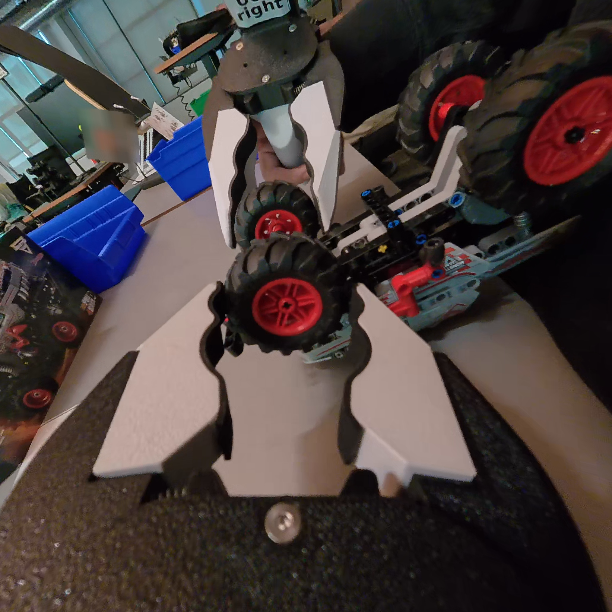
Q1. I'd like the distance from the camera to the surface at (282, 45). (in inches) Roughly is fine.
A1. 8 in

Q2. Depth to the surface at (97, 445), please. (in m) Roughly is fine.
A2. 0.06 m

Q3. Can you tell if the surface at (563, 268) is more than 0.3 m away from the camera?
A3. no

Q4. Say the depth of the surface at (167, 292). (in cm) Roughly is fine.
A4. 38 cm

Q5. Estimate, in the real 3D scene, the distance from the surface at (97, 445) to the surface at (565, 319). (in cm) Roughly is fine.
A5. 20 cm

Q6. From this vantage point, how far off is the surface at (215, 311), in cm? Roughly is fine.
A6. 11 cm

